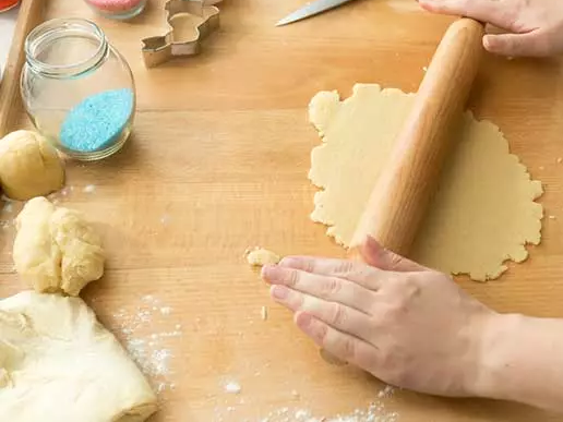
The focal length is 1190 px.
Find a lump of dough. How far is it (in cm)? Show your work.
Location: (56, 249)
Endpoints: (23, 208), (85, 285)
Apparent size = √((85 - 23)² + (285 - 208)²) = 99 px
Real size ≈ 8.5 cm
Depth = focal length · real size / apparent size = 1190 · 8.5 / 99 = 102.2 cm
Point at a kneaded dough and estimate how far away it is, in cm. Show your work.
Location: (462, 197)
Endpoints: (309, 117), (540, 239)
Apparent size = √((540 - 309)² + (239 - 117)²) = 261 px
Real size ≈ 25.1 cm
Depth = focal length · real size / apparent size = 1190 · 25.1 / 261 = 114.4 cm
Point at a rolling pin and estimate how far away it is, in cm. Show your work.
Location: (420, 146)
Endpoints: (328, 362), (472, 22)
Apparent size = √((472 - 328)² + (362 - 22)²) = 369 px
Real size ≈ 35.0 cm
Depth = focal length · real size / apparent size = 1190 · 35.0 / 369 = 112.9 cm
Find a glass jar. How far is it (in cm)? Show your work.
Location: (78, 88)
Endpoints: (49, 20), (105, 157)
Apparent size = √((105 - 49)² + (157 - 20)²) = 148 px
Real size ≈ 13.9 cm
Depth = focal length · real size / apparent size = 1190 · 13.9 / 148 = 111.8 cm
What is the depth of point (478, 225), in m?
1.118
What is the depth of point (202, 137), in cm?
116.0
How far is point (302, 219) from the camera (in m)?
1.106
